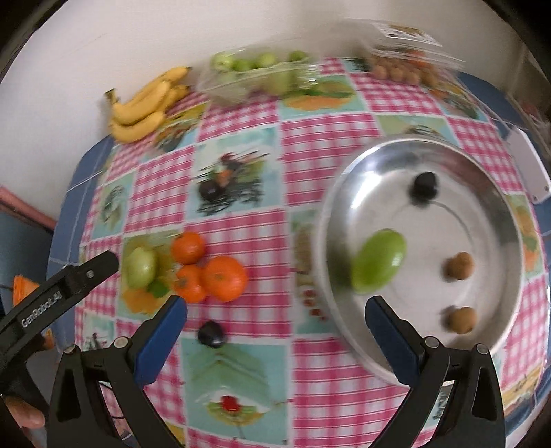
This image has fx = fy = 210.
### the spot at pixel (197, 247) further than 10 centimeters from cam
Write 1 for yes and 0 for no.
1

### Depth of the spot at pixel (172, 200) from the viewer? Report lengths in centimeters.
Roughly 24.8 centimeters

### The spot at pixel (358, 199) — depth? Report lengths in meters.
Roughly 0.183 meters

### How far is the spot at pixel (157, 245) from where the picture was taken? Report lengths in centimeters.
Roughly 23.2 centimeters

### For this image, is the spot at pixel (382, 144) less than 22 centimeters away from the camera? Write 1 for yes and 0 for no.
1

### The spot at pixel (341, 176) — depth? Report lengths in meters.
Roughly 0.166 meters

